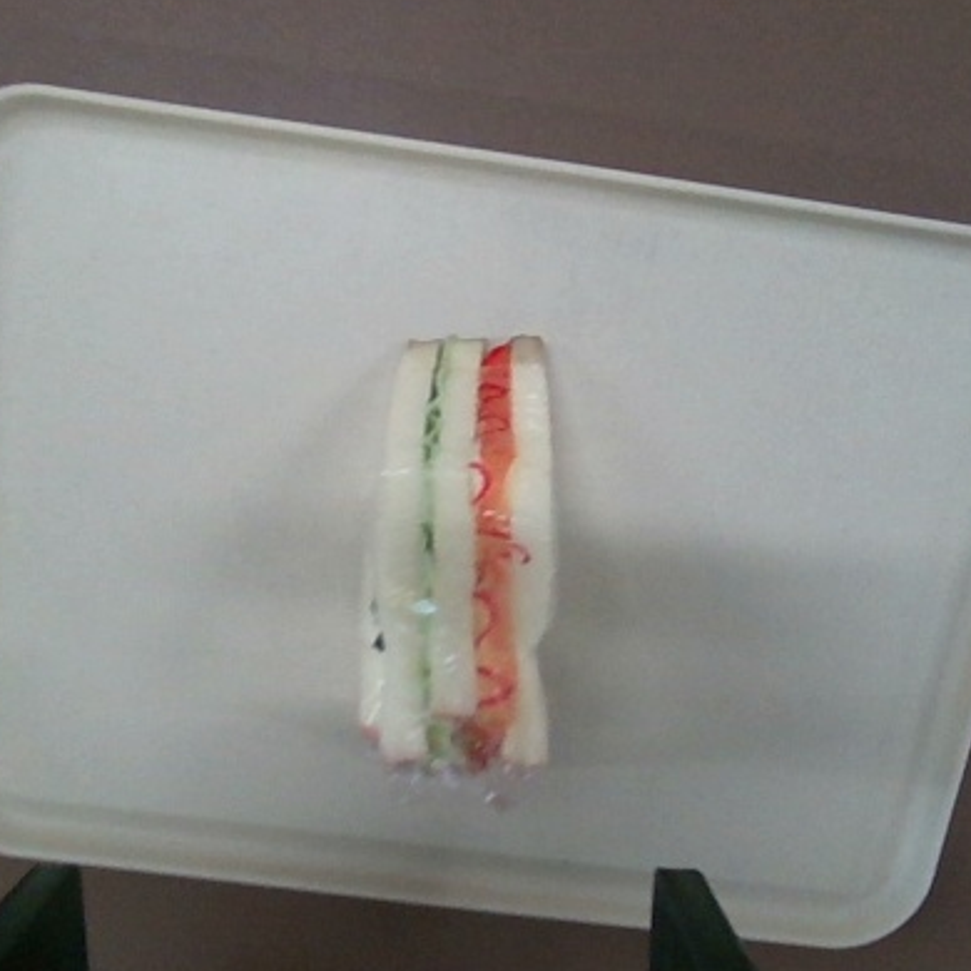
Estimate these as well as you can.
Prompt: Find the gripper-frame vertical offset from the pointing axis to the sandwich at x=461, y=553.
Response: 0.038 metres up

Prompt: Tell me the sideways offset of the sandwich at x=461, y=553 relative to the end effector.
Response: 0.017 metres to the right

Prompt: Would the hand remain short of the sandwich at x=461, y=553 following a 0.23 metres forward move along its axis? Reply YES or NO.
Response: NO

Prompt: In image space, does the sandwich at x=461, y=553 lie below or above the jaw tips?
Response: above

